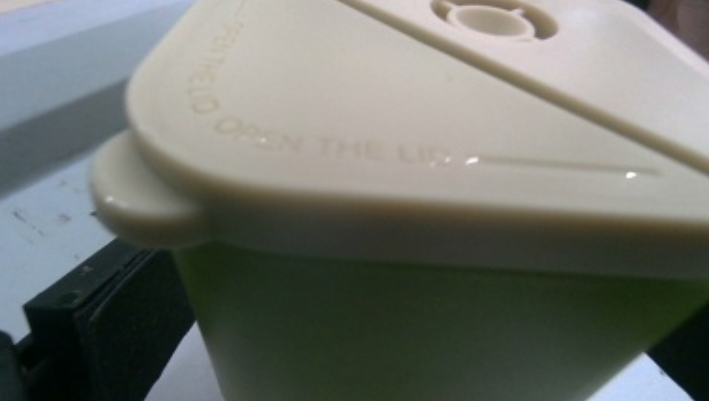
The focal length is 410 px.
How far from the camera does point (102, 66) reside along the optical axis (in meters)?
0.272

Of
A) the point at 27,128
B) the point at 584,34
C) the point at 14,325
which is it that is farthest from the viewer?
the point at 27,128

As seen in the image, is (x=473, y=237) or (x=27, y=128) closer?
(x=473, y=237)

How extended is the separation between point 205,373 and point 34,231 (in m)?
0.103

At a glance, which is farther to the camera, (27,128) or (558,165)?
(27,128)

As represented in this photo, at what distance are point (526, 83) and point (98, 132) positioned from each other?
24.4cm

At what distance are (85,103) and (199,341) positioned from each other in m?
0.177

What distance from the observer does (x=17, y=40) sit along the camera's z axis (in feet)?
0.943

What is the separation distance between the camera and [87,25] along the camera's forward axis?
1.023ft

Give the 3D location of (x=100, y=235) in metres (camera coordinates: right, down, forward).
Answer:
(-0.109, 0.015, 0.175)

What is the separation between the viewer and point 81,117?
231mm

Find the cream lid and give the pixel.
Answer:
(449, 126)

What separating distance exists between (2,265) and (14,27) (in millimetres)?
237

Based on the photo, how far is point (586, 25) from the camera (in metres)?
0.053

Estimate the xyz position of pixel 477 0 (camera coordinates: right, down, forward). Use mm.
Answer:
(16, -27, 53)

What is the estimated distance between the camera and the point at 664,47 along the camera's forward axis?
0.050 metres

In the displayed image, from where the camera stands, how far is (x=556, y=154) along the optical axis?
1.24 inches

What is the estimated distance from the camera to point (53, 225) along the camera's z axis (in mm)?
176
